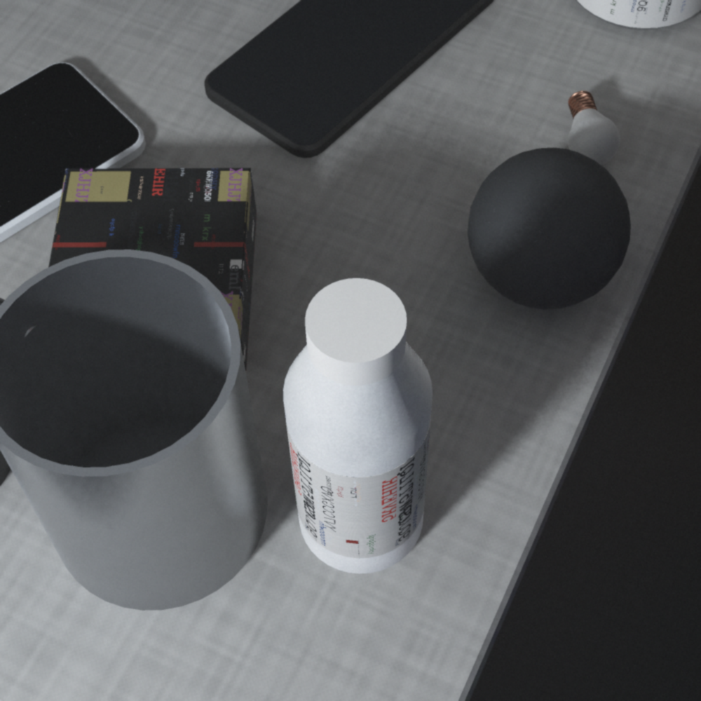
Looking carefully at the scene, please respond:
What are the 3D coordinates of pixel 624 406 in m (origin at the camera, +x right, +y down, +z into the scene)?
(0.302, 0.062, 1.357)

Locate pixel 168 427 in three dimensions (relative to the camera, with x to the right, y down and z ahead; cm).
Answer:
(-7.3, 3.1, 49.7)

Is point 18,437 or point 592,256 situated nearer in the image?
point 18,437

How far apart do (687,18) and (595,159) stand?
11.3 cm

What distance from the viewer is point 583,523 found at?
4.209ft

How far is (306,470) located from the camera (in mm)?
409

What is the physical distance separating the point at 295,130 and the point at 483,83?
0.322ft

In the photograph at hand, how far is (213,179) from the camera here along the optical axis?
0.53 meters

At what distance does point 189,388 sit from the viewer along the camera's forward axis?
0.48 m

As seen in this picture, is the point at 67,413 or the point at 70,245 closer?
the point at 67,413

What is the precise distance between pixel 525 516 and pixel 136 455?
0.15m

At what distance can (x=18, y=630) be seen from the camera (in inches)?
17.98

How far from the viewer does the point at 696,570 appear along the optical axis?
1.25m

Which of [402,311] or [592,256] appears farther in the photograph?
[592,256]

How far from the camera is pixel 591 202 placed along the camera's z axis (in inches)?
18.88

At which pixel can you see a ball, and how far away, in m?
(549, 228), 0.477 m

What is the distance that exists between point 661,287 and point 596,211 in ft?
3.28

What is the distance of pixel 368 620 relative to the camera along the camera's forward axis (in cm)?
45.6
